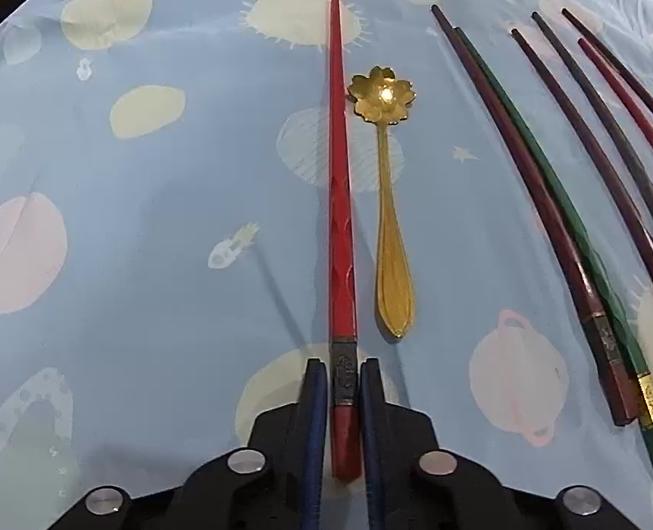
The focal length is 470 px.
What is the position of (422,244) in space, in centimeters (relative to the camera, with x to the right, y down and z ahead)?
(3.2, -0.7, 15.6)

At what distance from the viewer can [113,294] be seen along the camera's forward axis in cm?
13.3

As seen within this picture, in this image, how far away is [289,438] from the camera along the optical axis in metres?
0.089

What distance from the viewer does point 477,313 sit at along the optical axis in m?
0.144

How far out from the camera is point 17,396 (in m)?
0.111

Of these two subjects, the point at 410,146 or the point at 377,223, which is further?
the point at 410,146

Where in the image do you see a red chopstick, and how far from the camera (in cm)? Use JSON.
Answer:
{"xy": [339, 182], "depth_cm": 16.3}

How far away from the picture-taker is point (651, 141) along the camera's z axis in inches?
7.91

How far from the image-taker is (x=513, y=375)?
0.438 feet

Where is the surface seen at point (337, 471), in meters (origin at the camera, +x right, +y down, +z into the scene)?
(0.003, 0.054, 0.114)

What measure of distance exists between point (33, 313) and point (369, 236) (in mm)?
113

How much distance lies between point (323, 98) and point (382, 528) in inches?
6.52

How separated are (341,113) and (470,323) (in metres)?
0.098

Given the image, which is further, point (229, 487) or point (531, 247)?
point (531, 247)

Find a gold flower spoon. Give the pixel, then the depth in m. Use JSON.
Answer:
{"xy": [388, 207], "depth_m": 0.163}

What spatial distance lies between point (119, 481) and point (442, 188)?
0.146 metres

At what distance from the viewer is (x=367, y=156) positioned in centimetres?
17.4

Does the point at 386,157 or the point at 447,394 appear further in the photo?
the point at 386,157

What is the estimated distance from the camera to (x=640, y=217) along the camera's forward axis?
0.167 metres
